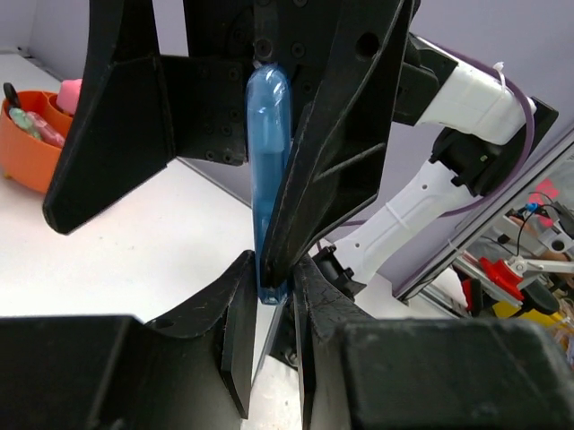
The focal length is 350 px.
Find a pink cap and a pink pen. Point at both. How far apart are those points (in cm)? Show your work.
Pink cap: at (68, 96), depth ~ 44.7 cm
Pink pen: at (50, 136), depth ~ 44.3 cm
Offset across the image ~ 5.7 cm
Depth offset = 44.7 - 44.3 = 0.4 cm
Straight-line distance = sqrt(offset across the image**2 + depth offset**2) = sqrt(5.7**2 + 0.4**2) = 5.7 cm
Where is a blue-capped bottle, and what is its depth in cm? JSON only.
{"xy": [267, 85], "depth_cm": 10.8}
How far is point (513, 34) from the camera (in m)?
0.601
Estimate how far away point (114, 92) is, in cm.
13.3
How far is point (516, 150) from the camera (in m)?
0.400
